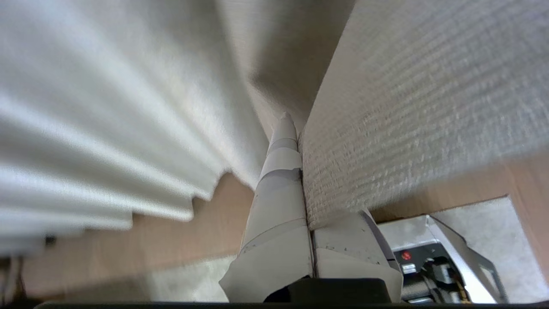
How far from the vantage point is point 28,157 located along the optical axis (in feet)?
1.38

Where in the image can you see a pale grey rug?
(480,223)
